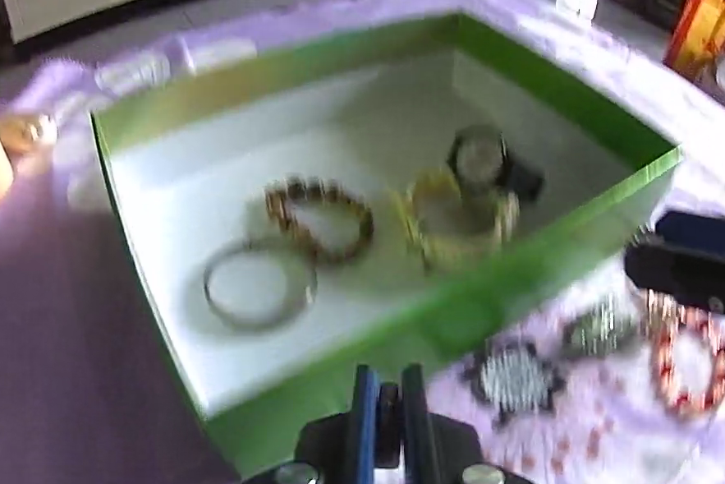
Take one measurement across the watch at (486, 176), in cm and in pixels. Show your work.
Real size ≈ 3.1 cm
Edge pixels: (469, 194), (510, 153)
Size in the image = √((510 − 469)² + (194 − 153)²) = 58 px
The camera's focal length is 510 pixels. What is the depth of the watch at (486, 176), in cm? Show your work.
Distance = focal length × real size / size in the image = 510 × 3.1 / 58 = 27.3 cm
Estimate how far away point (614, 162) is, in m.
0.295
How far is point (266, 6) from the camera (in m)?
1.604
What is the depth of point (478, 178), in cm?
25.9
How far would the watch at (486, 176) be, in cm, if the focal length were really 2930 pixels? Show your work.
Distance = focal length × real size / size in the image = 2930 × 3.1 / 58 = 156.6 cm
